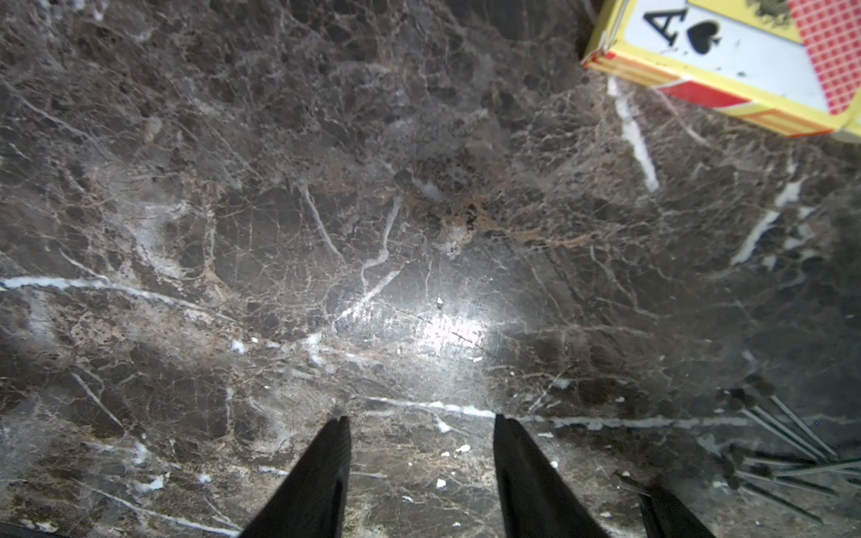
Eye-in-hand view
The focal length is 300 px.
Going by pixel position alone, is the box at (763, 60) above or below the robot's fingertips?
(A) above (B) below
A
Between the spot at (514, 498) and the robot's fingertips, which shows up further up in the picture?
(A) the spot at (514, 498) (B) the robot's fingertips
B
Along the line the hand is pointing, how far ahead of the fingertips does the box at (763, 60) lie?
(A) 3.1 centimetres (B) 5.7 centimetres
B
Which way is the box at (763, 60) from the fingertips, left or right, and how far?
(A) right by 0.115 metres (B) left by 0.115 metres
A
